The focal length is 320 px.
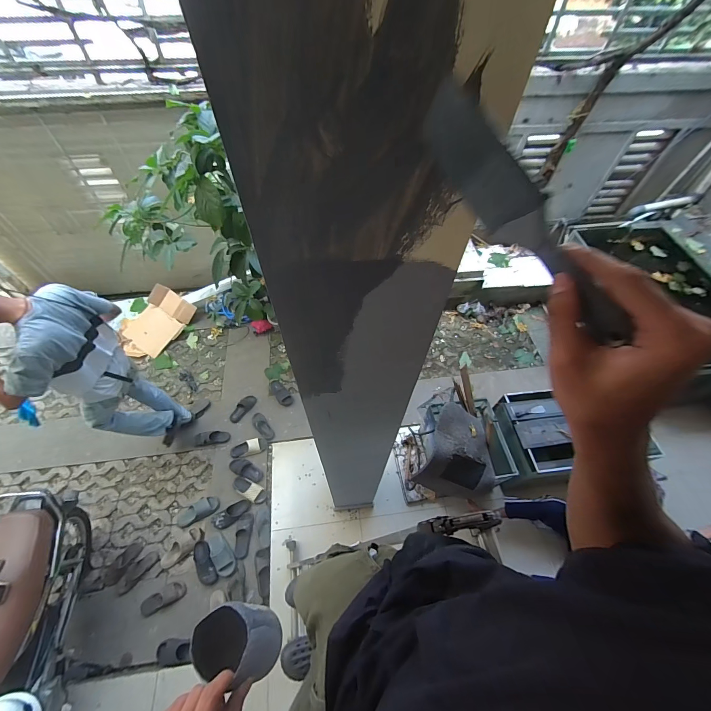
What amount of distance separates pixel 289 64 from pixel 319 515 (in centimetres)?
222.1

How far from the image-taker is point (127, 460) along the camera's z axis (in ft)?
7.526

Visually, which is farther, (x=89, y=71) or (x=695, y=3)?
(x=89, y=71)

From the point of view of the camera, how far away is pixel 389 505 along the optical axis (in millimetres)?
2091

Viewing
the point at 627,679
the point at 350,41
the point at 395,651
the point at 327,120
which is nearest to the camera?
the point at 627,679

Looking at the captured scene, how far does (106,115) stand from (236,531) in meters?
2.704

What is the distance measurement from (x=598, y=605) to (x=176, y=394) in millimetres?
2870

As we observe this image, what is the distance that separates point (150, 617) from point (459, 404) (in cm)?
216.5

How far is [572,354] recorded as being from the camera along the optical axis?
8.45 inches

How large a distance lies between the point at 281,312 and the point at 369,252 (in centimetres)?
15.8

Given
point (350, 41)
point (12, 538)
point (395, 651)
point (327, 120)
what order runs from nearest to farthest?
point (350, 41)
point (327, 120)
point (395, 651)
point (12, 538)

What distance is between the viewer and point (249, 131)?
26.6 cm

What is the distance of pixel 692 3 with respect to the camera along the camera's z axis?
1.532 meters

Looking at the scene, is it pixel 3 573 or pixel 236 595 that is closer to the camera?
pixel 3 573

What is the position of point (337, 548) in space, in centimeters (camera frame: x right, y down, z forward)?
(-4.8, 50.9, 83.3)

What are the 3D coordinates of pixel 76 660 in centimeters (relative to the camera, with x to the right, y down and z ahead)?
(-143.1, 156.3, 161.8)

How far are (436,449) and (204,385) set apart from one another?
1.943 m

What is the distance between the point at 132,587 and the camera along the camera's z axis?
1846mm

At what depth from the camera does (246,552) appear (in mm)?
1974

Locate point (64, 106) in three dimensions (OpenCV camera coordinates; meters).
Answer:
(-1.713, -1.465, 1.861)

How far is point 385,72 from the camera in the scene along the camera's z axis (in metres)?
0.244

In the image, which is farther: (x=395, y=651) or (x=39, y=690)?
(x=39, y=690)

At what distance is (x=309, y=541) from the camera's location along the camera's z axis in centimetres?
197.3
